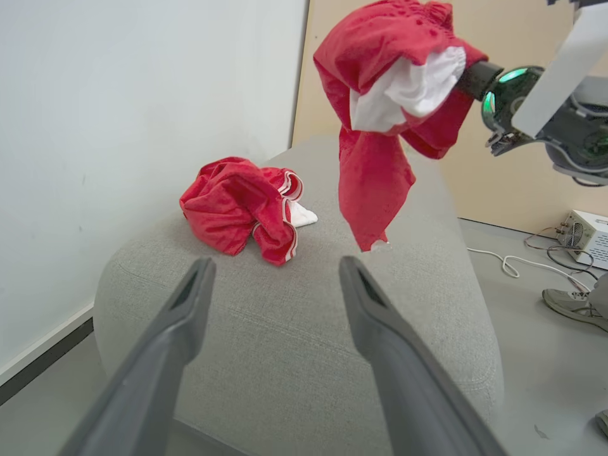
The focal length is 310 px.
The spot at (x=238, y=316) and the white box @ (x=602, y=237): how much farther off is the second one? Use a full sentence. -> From the camera, the white box @ (x=602, y=237) is more distant than the spot at (x=238, y=316) by 34.3 inches.
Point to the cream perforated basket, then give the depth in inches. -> I don't see the cream perforated basket anywhere in the frame.
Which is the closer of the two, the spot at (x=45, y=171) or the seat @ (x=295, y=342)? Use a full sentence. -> Comparing how far the spot at (x=45, y=171) and the seat @ (x=295, y=342) are from the camera, the nearer is the seat @ (x=295, y=342).
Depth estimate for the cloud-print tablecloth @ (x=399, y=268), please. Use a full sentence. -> I can't tell, because I don't see any cloud-print tablecloth.
